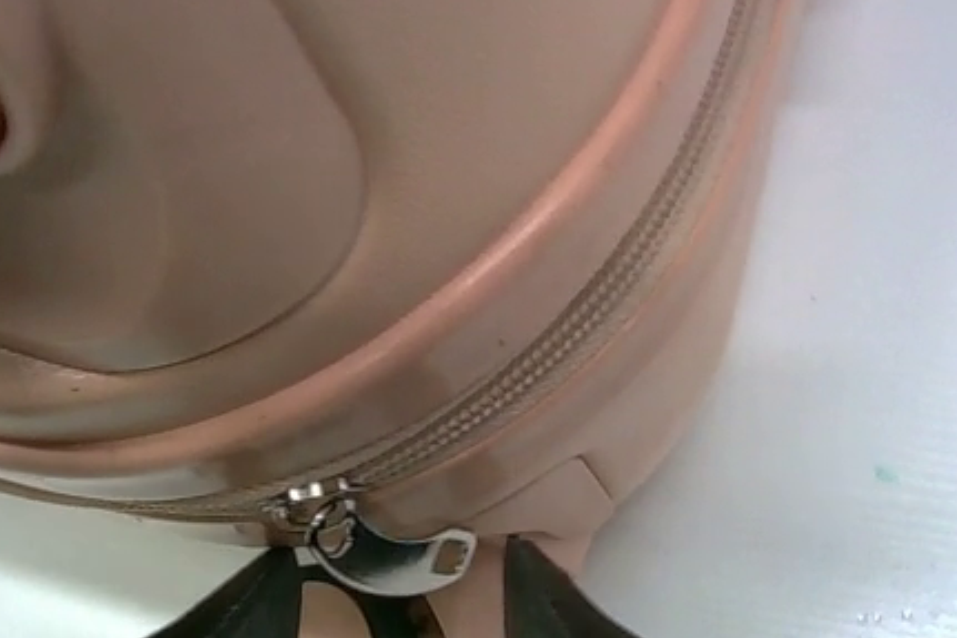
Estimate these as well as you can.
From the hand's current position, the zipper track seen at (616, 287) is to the right.
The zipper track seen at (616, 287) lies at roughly 10 cm from the camera.
